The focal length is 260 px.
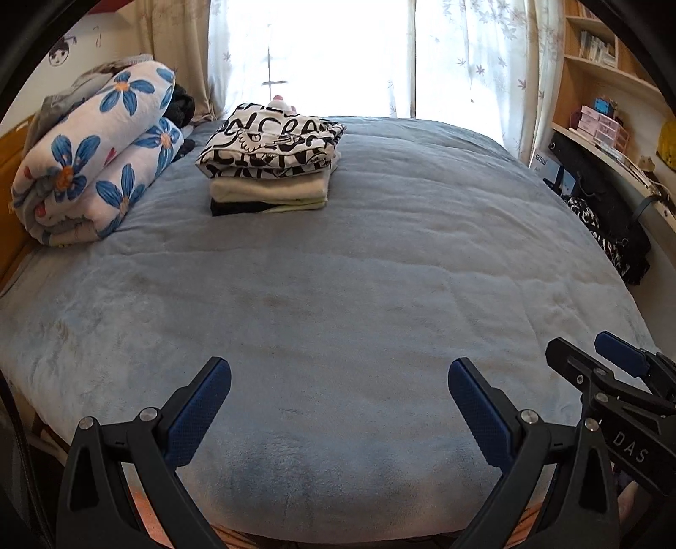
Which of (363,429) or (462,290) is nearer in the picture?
(363,429)

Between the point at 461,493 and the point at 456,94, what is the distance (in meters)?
1.52

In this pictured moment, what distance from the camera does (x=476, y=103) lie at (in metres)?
1.00

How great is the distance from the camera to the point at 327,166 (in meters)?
0.49

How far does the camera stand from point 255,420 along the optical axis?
23.8 cm

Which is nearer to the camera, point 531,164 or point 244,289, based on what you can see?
point 244,289

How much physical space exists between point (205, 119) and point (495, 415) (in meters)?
1.55

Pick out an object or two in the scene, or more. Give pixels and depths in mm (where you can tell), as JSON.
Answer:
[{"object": "blue blanket", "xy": [338, 275], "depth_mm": 394}, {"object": "rolled flower blanket", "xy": [97, 156]}]

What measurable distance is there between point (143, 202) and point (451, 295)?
0.81 meters

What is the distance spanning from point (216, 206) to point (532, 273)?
671 mm

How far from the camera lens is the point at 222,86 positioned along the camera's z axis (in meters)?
0.96

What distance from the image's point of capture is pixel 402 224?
1.602 feet

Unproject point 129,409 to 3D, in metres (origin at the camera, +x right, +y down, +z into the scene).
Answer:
(-0.255, 0.150, 0.217)

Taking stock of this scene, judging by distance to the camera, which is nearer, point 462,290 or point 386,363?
point 386,363

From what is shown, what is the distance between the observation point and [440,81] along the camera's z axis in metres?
0.92

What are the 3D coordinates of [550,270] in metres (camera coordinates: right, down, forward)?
(0.450, -0.037, 0.413)

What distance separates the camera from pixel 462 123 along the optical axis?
1082 mm

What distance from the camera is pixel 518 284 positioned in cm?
38.4
